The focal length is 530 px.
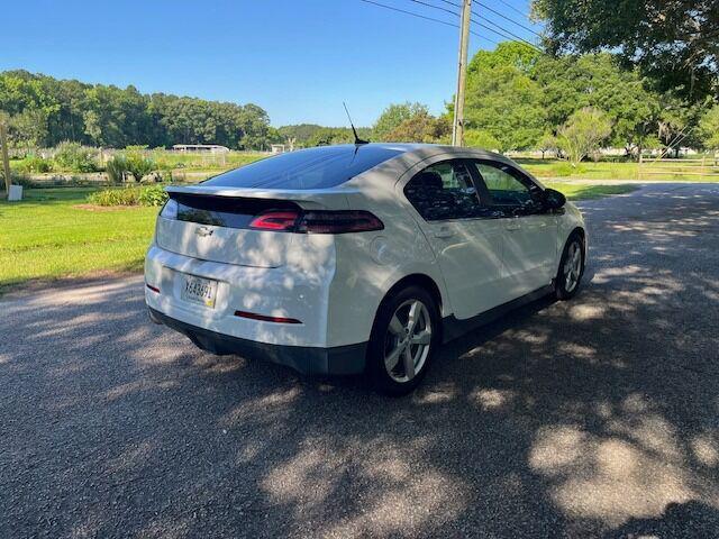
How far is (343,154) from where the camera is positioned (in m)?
3.97

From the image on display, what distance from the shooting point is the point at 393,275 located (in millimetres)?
3143

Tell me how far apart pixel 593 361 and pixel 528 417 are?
46.3 inches

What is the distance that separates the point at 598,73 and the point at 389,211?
61.1 meters

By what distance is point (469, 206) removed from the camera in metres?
3.92

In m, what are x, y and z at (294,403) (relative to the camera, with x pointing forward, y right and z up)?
(3.36, -0.41, -0.86)

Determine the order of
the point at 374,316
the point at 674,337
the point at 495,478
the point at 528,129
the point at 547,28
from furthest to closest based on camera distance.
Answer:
the point at 528,129
the point at 547,28
the point at 674,337
the point at 374,316
the point at 495,478

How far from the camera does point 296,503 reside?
7.89ft

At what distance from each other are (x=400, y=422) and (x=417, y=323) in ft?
2.19

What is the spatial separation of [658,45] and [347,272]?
43.8 feet

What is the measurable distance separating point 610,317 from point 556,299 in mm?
638

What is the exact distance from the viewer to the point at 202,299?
10.5ft

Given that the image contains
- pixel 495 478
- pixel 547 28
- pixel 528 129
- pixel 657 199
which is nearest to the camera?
pixel 495 478

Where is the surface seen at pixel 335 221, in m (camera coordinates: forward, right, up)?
(2.94, -0.13, 0.27)

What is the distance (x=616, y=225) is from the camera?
36.9 feet

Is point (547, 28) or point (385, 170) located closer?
point (385, 170)

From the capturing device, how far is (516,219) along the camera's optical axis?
173 inches

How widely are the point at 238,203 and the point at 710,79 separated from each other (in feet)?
53.5

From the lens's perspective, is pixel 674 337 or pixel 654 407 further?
pixel 674 337

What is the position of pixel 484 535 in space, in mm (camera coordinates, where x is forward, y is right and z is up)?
(2201, 522, -1108)

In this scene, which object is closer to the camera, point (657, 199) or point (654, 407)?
point (654, 407)

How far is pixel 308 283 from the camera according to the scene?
9.37ft

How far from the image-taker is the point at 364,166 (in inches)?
138
